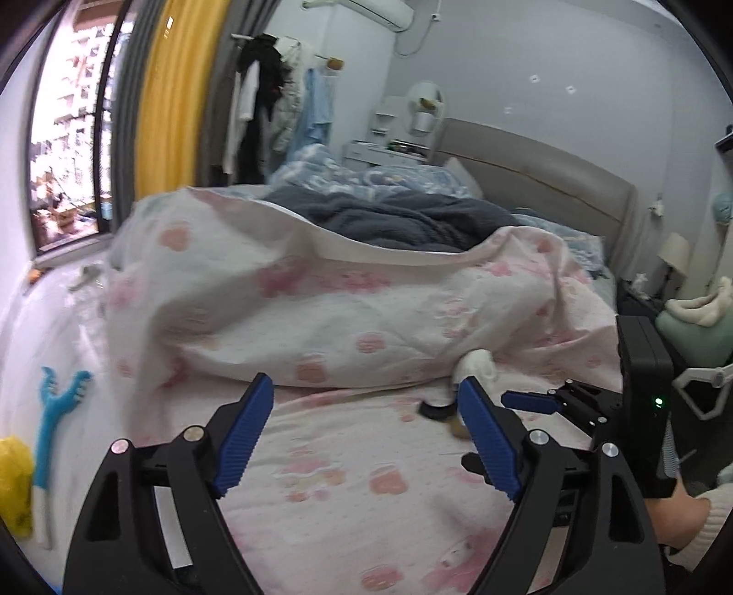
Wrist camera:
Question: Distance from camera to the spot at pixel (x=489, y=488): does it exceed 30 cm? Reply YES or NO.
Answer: NO

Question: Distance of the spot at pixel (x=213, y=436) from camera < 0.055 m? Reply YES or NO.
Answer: NO

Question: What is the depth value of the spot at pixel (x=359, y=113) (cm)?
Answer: 213 cm

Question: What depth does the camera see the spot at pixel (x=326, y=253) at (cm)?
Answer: 29 cm

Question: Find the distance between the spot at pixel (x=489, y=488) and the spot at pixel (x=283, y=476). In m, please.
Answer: 0.18 m

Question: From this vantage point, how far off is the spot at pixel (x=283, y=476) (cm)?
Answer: 19 cm

